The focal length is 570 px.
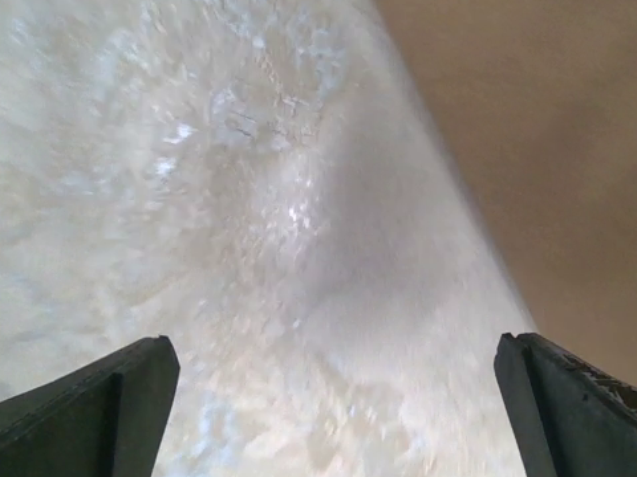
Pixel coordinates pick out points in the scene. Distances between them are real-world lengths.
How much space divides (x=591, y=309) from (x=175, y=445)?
15.7 centimetres

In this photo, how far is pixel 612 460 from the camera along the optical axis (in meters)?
0.086

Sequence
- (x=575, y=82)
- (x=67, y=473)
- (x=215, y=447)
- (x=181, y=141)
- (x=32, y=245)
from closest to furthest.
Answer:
1. (x=67, y=473)
2. (x=575, y=82)
3. (x=181, y=141)
4. (x=32, y=245)
5. (x=215, y=447)

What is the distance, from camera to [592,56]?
5.78 inches

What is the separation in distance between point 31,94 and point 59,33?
2.1cm

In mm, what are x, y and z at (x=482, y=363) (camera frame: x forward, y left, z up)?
(186, -55, -42)

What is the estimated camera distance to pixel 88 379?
0.367ft

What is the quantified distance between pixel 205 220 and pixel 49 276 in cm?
5.9

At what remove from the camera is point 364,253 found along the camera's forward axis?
0.583 feet

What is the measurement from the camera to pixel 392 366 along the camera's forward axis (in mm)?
191

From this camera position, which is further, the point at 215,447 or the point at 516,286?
the point at 215,447

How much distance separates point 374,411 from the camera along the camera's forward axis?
0.199 meters

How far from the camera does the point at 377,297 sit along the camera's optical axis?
0.183 meters

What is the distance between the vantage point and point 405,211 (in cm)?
17.1

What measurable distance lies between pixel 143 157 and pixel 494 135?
10.4 centimetres

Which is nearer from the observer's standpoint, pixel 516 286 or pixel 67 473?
pixel 67 473

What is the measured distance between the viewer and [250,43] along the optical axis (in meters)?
0.160

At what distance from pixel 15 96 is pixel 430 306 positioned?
14.0 centimetres

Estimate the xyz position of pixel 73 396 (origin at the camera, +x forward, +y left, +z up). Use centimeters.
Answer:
(10.2, 4.2, -2.8)

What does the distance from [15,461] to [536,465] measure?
0.340 ft

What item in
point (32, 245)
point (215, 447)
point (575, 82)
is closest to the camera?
point (575, 82)

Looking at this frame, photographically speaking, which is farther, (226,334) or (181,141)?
(226,334)

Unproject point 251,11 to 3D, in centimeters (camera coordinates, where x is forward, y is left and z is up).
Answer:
(15.7, 1.8, 6.1)
